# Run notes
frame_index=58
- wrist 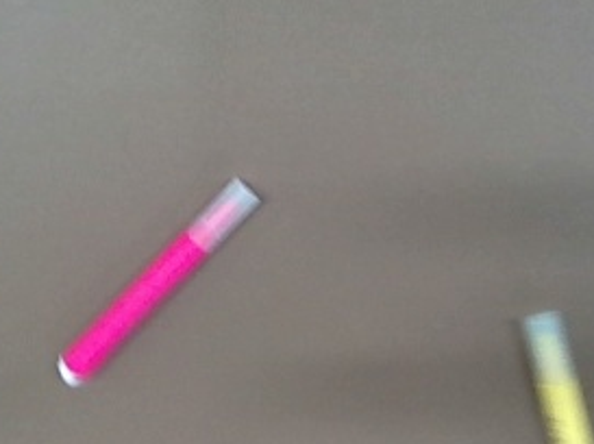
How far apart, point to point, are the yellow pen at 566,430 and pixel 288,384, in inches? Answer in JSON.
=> {"value_in": 5.8}
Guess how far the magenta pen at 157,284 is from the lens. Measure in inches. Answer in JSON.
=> {"value_in": 16.3}
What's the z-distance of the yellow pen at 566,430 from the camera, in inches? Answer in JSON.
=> {"value_in": 17.2}
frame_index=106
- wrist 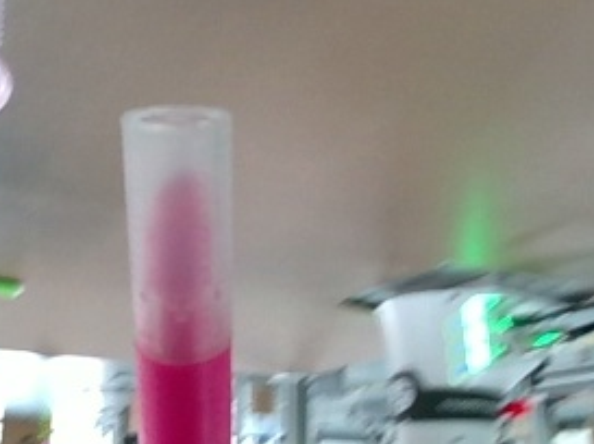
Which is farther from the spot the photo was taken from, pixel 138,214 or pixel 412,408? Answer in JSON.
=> {"value": "pixel 412,408"}
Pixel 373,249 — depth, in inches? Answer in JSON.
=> {"value_in": 32.4}
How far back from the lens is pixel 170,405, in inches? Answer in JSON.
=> {"value_in": 5.0}
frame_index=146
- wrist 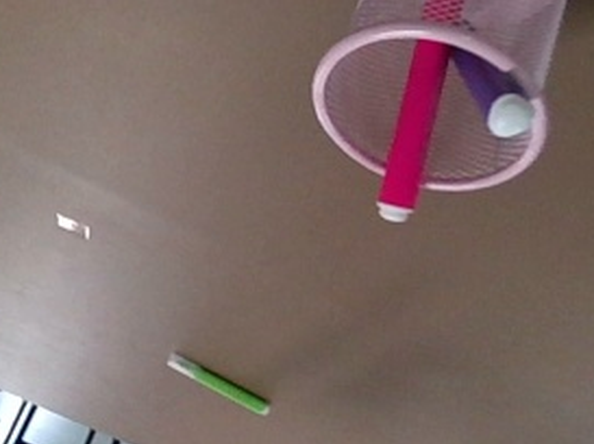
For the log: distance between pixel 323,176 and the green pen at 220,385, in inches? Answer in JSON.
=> {"value_in": 17.9}
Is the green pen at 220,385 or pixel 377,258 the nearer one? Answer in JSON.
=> {"value": "pixel 377,258"}
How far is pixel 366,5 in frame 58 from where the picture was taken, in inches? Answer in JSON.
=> {"value_in": 15.8}
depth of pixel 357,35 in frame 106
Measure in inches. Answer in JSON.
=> {"value_in": 18.1}
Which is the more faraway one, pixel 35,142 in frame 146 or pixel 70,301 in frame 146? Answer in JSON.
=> {"value": "pixel 70,301 in frame 146"}
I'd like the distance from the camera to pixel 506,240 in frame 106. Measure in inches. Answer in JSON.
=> {"value_in": 31.3}
